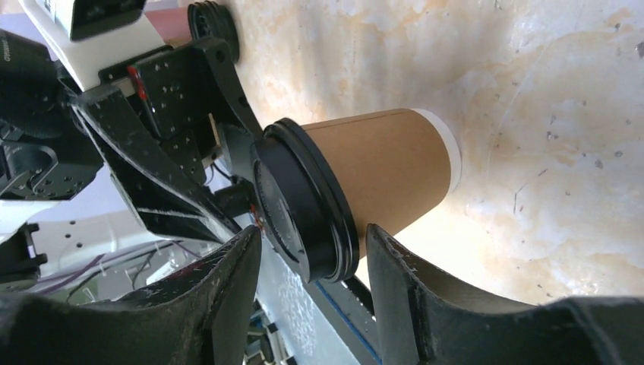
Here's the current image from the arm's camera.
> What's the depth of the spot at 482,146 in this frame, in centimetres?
17.1 centimetres.
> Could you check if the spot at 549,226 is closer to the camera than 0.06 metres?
Nope.
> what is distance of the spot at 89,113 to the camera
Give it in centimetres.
16.0 centimetres.
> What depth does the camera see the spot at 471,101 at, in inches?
6.6 inches.
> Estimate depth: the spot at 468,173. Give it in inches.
7.3 inches.
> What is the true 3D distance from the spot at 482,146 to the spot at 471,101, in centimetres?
2.4 centimetres.
